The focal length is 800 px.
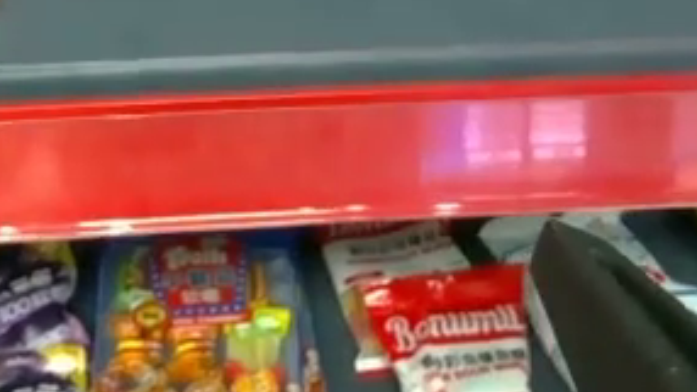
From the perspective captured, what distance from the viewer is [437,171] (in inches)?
8.41

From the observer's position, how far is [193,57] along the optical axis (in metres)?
0.199

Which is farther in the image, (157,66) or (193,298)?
(193,298)

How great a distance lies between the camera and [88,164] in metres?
0.191

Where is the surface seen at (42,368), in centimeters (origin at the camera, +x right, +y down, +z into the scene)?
(-19.3, 10.9, 47.9)

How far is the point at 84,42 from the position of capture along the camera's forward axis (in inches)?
7.82

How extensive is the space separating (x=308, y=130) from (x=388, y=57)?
0.089 ft

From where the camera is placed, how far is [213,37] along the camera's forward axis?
20.6cm

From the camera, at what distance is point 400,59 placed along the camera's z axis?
0.683 feet

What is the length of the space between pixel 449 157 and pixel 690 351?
11.1 centimetres

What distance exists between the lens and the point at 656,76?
0.726 feet

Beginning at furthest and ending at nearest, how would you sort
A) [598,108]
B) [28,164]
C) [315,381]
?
[315,381] > [598,108] > [28,164]

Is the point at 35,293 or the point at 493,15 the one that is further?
the point at 35,293

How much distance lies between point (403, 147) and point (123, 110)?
0.228ft

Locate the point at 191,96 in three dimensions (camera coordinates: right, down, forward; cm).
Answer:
(-3.8, -2.4, 19.4)

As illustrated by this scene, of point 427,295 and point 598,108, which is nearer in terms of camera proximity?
point 598,108

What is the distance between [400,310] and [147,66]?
1.205 feet

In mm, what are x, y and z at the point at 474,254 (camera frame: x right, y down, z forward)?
(84, 43, 599)

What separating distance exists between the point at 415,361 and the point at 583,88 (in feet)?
1.066

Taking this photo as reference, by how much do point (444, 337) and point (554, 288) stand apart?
40.2 cm

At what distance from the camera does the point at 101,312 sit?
49.0cm

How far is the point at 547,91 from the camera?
214 millimetres

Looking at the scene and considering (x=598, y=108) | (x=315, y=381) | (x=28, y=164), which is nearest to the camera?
(x=28, y=164)
